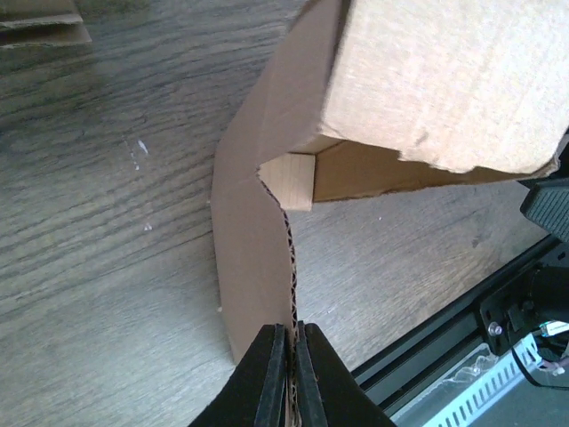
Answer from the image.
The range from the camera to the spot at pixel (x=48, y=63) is 25 cm.
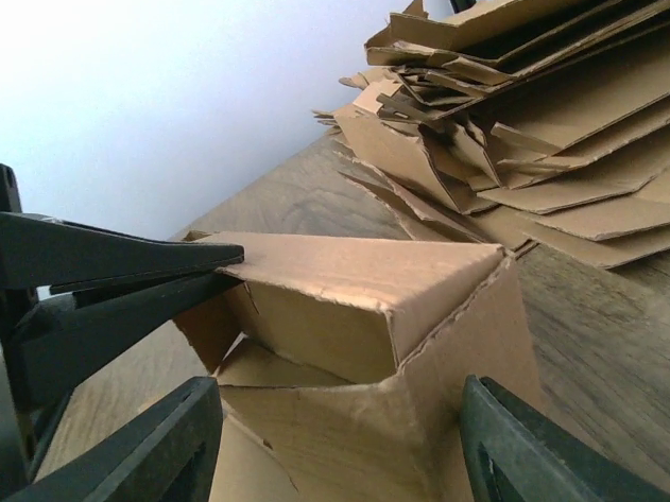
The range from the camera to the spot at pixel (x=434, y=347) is 9 cm.
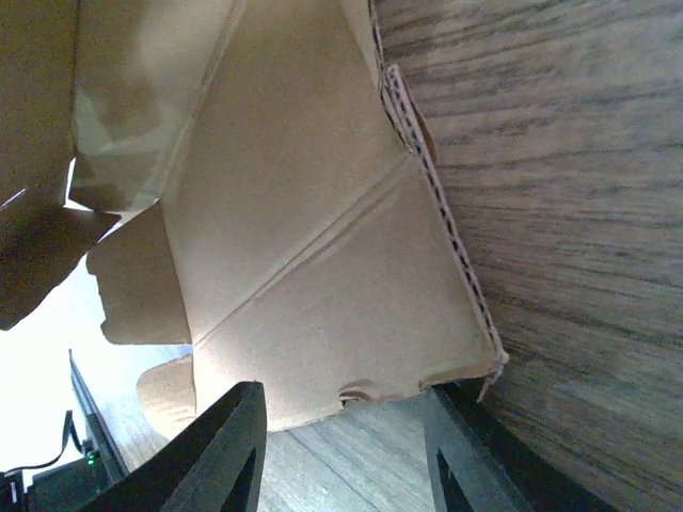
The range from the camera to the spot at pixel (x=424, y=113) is 10 cm.
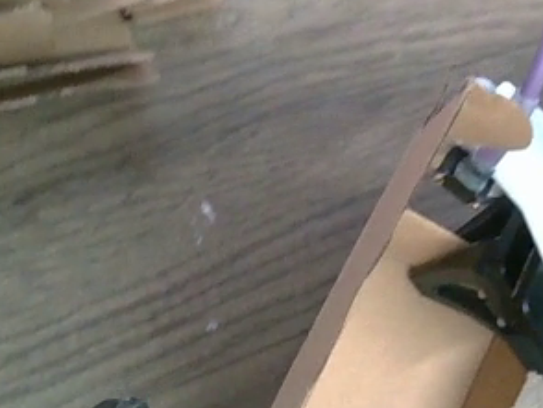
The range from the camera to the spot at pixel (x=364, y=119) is 45 cm.
